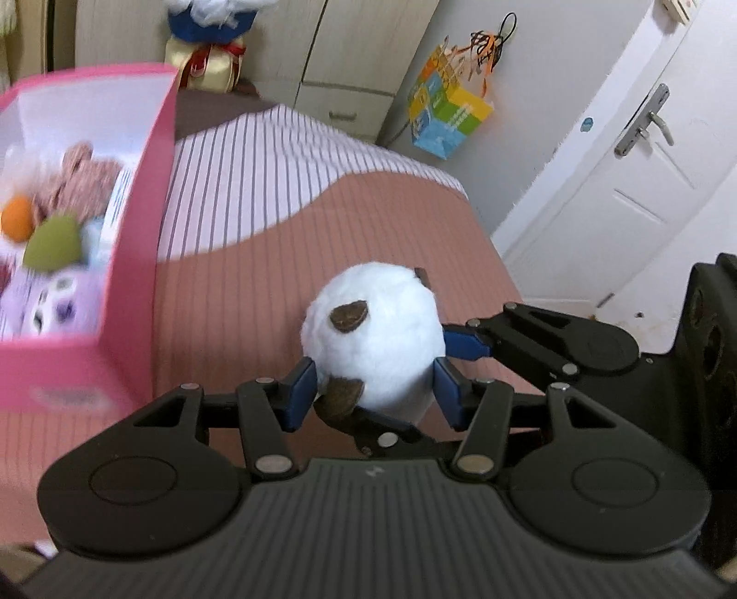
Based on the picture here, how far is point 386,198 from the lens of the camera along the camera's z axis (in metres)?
0.40

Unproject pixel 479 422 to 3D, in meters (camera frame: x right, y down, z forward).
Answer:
(0.026, 0.034, 0.076)

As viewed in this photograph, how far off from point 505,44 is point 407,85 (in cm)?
44.6

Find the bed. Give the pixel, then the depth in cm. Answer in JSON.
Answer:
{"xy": [286, 257], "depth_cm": 29.5}

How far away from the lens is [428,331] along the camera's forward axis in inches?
5.80

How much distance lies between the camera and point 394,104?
45.89 inches

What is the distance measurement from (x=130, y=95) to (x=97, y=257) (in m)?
0.17

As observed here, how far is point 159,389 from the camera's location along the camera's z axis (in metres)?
0.19

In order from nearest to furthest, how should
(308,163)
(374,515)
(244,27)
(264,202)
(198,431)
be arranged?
(374,515)
(198,431)
(264,202)
(308,163)
(244,27)

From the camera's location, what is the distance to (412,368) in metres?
0.14

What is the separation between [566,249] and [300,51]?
972mm

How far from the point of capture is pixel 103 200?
211 millimetres

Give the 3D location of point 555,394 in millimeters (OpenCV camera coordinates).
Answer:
(53, 32, 85)

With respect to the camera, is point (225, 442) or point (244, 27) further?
point (244, 27)

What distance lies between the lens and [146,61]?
24.65 inches

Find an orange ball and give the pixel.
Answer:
[18,224]

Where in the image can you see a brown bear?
[76,180]

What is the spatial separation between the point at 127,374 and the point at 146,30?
0.94m

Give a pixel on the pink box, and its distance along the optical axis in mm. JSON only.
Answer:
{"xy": [137, 257], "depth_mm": 166}

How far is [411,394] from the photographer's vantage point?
140mm

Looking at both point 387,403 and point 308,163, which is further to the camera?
point 308,163

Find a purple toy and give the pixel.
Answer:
(50, 303)
